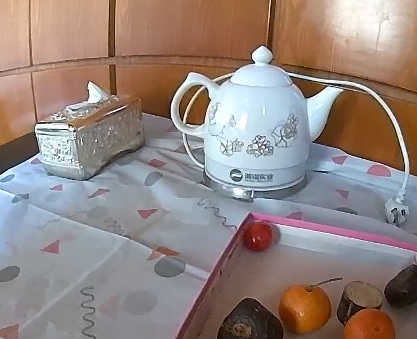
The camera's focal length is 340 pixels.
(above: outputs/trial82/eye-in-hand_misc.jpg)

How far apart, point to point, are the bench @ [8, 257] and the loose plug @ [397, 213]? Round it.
About 48 cm
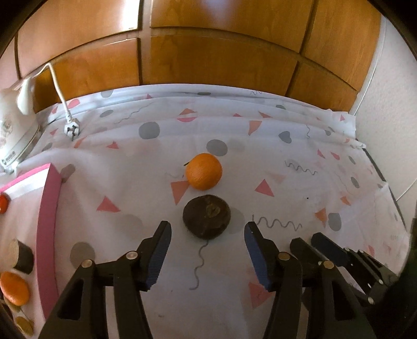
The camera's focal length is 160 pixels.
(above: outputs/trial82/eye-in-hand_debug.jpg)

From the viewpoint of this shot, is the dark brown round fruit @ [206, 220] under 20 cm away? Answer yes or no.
Yes
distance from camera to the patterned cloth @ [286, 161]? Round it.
About 23 cm
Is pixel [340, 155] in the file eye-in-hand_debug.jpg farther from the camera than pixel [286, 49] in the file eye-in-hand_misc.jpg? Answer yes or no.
No
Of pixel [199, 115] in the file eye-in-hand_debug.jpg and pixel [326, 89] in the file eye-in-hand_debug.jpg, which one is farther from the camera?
Pixel [326, 89] in the file eye-in-hand_debug.jpg
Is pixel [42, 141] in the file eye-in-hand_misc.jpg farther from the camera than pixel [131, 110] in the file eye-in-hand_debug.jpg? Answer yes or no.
Yes
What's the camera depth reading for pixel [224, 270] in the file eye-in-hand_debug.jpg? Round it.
About 12 cm
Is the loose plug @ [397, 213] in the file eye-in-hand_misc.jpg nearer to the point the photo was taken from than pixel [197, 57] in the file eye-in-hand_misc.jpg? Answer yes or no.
Yes
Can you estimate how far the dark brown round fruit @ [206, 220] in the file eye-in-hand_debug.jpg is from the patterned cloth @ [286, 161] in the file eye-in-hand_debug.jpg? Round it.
About 17 cm
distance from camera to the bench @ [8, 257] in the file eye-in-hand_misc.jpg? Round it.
About 34 cm
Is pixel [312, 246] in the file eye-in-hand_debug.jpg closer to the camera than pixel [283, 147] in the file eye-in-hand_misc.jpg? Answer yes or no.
Yes
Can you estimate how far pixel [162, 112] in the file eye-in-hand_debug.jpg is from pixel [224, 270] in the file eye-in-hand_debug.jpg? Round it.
About 25 cm
